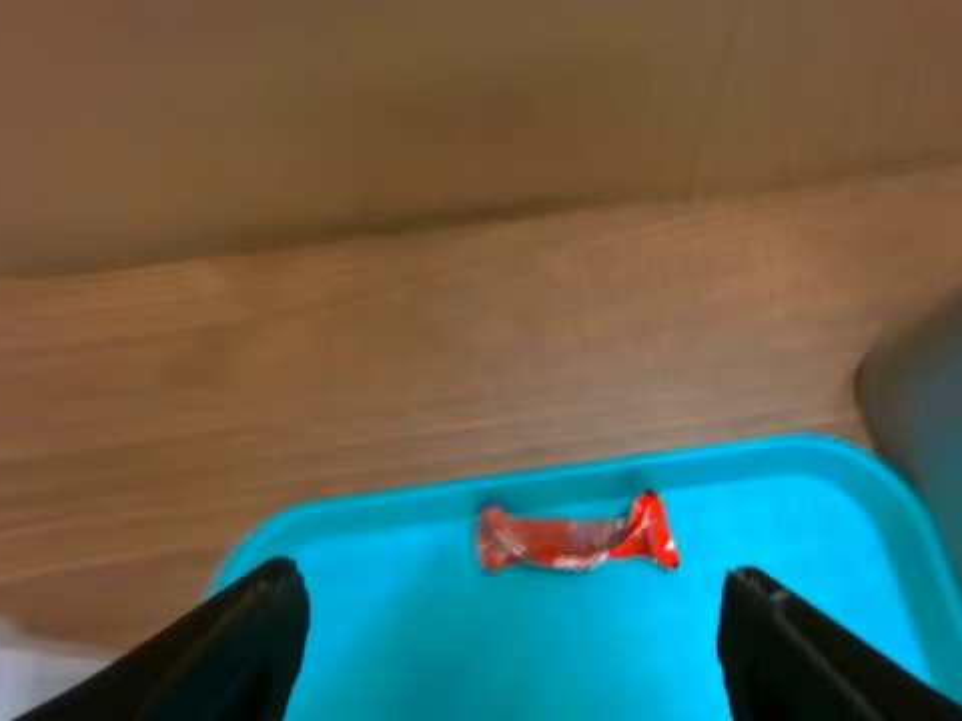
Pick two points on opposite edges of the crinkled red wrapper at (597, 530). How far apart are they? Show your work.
Real size ≈ 8.3 cm
Endpoints: (479, 532), (668, 530)
Size in pixels = √((668 − 479)² + (532 − 530)²) = 189 px
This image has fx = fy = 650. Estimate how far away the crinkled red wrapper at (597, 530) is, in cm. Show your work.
Distance from the camera = focal length × real size ÷ size in pixels = 650 × 8.3 ÷ 189 = 28.5 cm
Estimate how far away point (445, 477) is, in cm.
31.5
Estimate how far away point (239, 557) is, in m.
0.296
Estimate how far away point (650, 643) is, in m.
0.275
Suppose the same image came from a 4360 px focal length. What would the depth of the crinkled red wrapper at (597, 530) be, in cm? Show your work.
Distance from the camera = focal length × real size ÷ size in pixels = 4360 × 8.3 ÷ 189 = 191.5 cm
